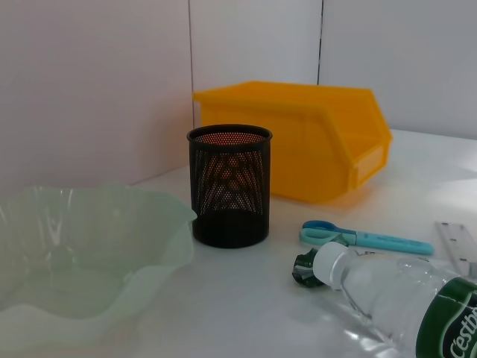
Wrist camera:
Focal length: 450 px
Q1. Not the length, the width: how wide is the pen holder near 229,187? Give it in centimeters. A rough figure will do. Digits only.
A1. 8

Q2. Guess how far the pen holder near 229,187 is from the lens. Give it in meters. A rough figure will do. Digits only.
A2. 0.41

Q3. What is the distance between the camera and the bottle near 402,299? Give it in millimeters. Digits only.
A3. 268

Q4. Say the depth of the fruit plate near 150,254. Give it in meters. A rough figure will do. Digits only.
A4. 0.42

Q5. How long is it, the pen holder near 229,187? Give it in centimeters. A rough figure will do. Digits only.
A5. 13

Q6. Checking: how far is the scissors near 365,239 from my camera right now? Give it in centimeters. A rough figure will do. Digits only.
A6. 43

